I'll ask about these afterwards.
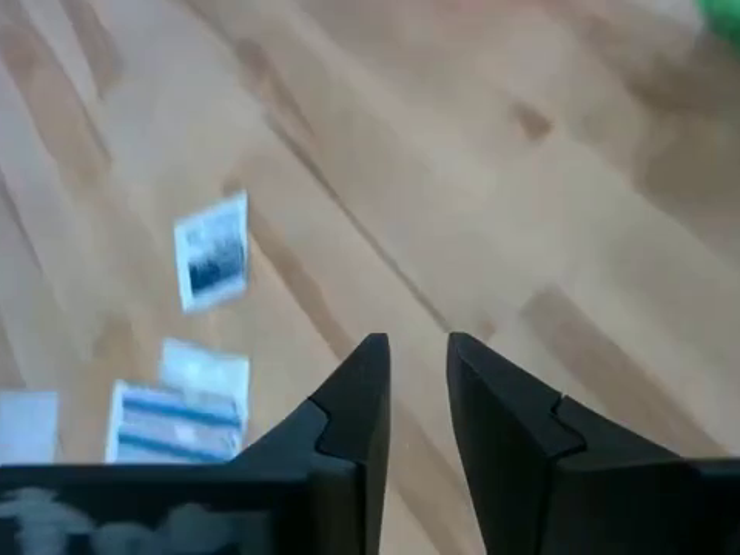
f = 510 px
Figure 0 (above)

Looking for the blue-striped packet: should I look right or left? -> left
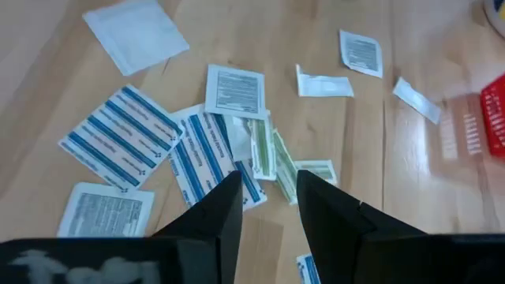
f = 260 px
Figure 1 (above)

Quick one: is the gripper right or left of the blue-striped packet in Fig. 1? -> right
